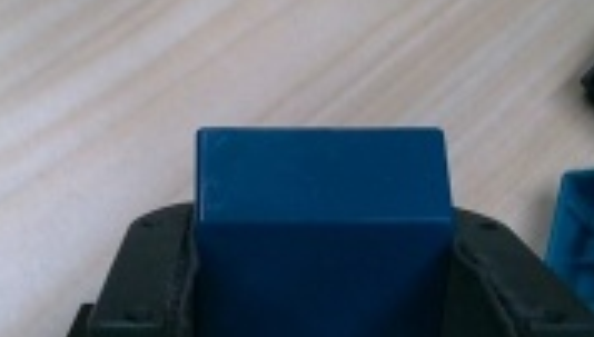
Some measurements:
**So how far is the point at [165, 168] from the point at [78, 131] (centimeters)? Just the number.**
2.1

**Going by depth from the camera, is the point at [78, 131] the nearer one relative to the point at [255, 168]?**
no

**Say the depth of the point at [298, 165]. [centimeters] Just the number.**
9.6

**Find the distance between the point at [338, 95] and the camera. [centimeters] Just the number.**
16.9

